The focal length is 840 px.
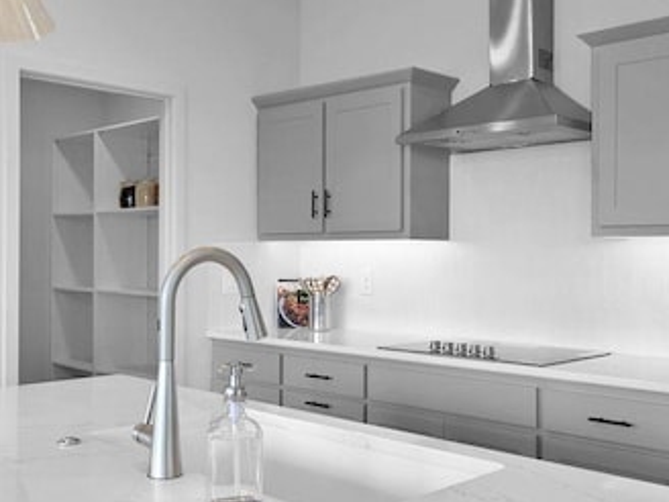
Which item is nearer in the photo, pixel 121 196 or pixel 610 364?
pixel 610 364

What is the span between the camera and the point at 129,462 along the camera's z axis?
5.24 ft

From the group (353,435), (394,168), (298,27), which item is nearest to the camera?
(353,435)

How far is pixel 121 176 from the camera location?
494cm

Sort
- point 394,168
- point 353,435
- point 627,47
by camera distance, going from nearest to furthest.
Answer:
point 353,435 < point 627,47 < point 394,168

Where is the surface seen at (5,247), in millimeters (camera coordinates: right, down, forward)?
(-1346, -15, 3461)

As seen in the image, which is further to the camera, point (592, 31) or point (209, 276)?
point (209, 276)

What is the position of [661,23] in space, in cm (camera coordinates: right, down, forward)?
(116, -80, 292)

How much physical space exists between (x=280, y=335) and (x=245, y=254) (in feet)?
1.76

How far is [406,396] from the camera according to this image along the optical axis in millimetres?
3397

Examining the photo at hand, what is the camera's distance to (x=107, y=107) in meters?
5.85

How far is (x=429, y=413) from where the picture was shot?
10.9 feet

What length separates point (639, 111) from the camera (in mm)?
3032

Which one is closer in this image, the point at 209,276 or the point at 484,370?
the point at 484,370

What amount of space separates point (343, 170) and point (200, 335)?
1.11 m

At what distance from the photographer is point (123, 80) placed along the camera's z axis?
3.86 meters

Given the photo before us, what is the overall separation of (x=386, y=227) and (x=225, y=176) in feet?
3.24

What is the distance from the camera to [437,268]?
4075mm

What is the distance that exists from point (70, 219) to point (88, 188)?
0.24 m

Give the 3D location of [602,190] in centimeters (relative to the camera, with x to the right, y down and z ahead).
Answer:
(101, -23, 314)

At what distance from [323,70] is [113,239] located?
1607 millimetres

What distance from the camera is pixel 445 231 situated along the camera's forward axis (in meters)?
3.99

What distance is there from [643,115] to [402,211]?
1178 mm
